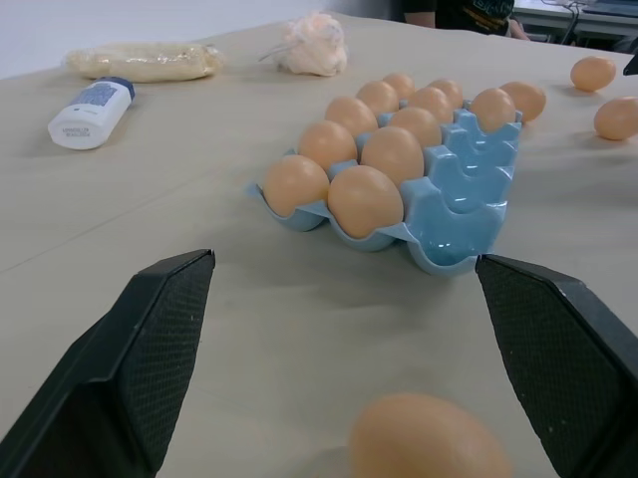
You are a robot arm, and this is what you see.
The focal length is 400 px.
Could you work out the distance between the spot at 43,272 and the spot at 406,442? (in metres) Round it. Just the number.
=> 0.21
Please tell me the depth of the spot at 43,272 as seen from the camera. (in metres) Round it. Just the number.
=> 0.22
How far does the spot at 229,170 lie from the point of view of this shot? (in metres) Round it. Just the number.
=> 0.32
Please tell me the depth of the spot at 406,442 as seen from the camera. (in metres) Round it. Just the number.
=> 0.11
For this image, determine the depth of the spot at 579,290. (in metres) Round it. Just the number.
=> 0.07
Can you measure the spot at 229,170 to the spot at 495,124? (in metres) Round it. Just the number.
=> 0.23
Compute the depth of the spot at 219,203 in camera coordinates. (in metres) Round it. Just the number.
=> 0.28
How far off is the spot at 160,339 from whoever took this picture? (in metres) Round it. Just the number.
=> 0.07
